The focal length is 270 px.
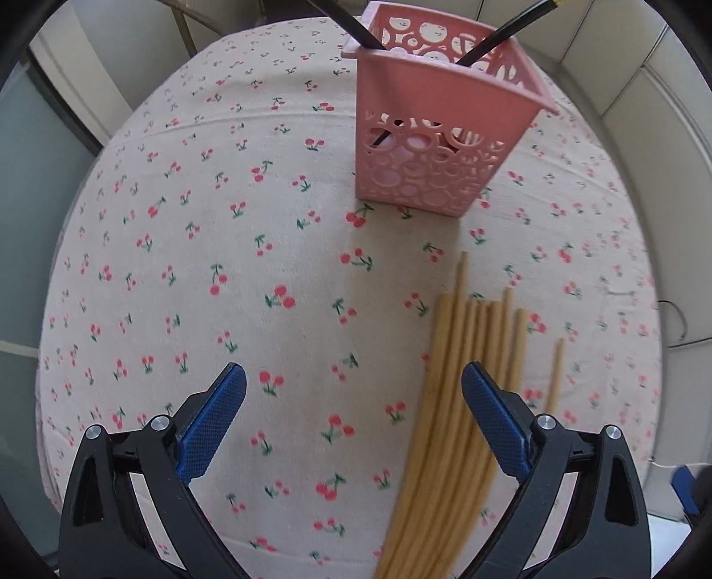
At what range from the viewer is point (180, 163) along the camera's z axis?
0.555 ft

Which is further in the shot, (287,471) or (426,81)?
(287,471)

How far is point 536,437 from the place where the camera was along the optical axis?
0.06 meters

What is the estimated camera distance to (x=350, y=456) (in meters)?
0.12

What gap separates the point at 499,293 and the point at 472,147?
8.7 centimetres

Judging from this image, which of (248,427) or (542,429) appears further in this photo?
(248,427)

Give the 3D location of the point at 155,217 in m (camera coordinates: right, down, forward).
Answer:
(-0.147, -0.054, 0.157)

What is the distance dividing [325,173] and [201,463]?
168mm

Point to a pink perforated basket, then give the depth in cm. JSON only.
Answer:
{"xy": [438, 129], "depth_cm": 9.5}

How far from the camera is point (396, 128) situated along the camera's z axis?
3.95 inches

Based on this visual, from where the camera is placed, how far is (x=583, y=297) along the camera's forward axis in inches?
5.85

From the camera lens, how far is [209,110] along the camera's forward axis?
18.6 centimetres

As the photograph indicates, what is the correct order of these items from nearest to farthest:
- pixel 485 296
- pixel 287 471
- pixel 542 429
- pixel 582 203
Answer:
1. pixel 542 429
2. pixel 287 471
3. pixel 485 296
4. pixel 582 203

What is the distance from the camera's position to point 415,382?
0.444 ft

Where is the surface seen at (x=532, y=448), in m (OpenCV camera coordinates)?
(0.051, 0.046, 0.058)

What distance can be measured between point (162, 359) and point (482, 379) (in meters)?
0.17

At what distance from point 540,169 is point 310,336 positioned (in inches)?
8.65

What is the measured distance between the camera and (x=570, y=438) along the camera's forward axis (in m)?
0.05
